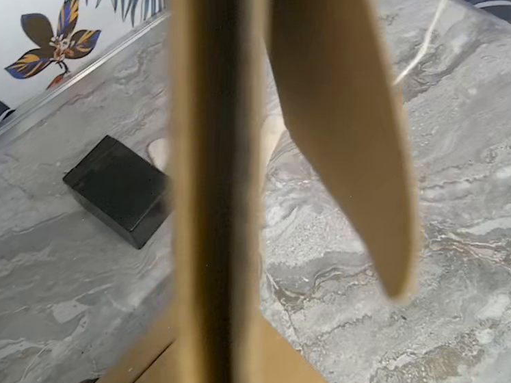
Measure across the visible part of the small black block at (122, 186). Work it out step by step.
Physical span: about 7.3 cm
Opposite edges: (99, 217), (144, 159)
Span in pixels = sqrt((144 - 99)^2 + (217 - 159)^2) = 73 px
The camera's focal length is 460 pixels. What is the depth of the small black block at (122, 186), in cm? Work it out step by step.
Depth = focal length * physical span / span in pixels = 460 * 7.3 / 73 = 46.0 cm
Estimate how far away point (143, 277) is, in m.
0.472
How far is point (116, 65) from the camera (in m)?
0.631
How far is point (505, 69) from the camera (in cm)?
60.1
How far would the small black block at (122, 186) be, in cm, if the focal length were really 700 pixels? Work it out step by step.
Depth = focal length * physical span / span in pixels = 700 * 7.3 / 73 = 70.0 cm
